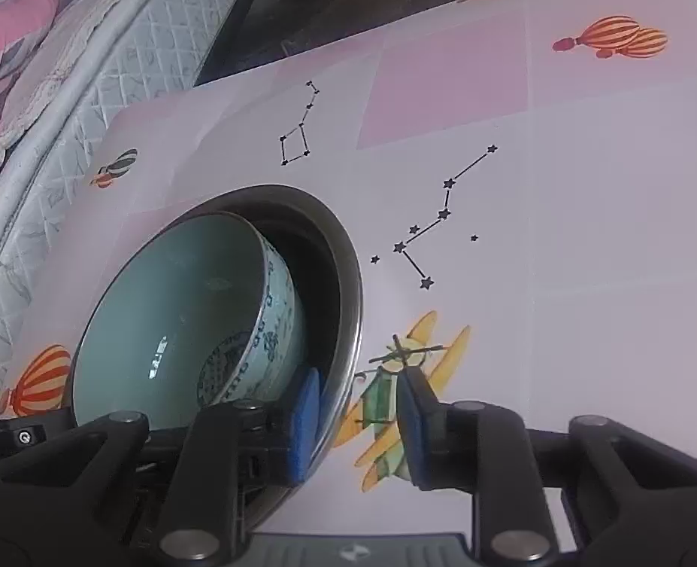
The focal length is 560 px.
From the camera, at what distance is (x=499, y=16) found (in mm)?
305

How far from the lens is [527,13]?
0.963 feet

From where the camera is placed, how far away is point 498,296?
8.47 inches

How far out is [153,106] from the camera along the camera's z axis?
19.31 inches

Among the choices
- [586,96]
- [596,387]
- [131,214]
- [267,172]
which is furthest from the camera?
[131,214]

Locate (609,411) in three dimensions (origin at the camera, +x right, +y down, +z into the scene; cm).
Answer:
(8.6, 4.3, 16.9)

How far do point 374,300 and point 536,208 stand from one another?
8.0 centimetres

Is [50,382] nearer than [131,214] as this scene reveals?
Yes

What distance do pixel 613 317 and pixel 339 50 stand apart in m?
0.291

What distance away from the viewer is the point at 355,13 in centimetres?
137.0

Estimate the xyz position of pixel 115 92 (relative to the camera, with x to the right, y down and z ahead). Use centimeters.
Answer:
(-38.7, -31.0, 83.9)

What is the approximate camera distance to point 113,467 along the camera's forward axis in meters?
0.074

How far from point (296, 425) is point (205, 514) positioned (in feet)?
0.128

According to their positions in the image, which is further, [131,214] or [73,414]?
[131,214]

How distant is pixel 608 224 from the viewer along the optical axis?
0.202 meters

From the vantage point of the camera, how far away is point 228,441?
83 millimetres

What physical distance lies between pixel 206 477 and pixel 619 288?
166 mm

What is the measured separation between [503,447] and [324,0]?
1653 millimetres

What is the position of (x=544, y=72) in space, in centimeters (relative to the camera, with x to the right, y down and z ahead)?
(10.0, -10.7, 26.2)

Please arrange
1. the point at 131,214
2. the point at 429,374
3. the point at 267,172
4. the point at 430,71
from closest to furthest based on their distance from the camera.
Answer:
the point at 429,374 < the point at 430,71 < the point at 267,172 < the point at 131,214

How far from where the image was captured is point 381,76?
335 mm

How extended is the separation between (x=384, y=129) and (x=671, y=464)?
0.263 meters

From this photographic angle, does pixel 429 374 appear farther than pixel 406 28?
No
